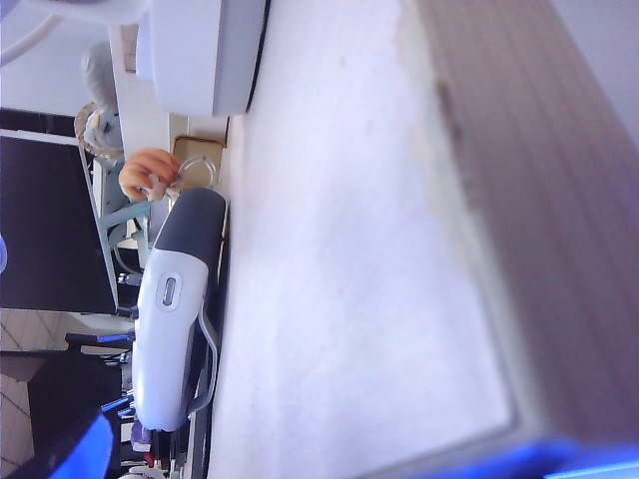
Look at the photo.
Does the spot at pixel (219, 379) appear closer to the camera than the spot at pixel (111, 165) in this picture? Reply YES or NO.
YES
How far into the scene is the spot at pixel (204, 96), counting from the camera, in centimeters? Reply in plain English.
Seen from the camera, the spot at pixel (204, 96) lies at a depth of 23.9cm.
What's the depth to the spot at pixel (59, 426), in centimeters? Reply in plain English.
From the viewpoint of this photo, the spot at pixel (59, 426) is 163.2cm away.
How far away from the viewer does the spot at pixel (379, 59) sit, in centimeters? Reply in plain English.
The depth of the spot at pixel (379, 59) is 6.1cm.
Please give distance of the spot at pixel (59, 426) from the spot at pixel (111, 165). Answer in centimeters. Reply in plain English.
Going straight from the spot at pixel (59, 426) to the spot at pixel (111, 165) covers 131.0cm.
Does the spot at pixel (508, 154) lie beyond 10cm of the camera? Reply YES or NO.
NO
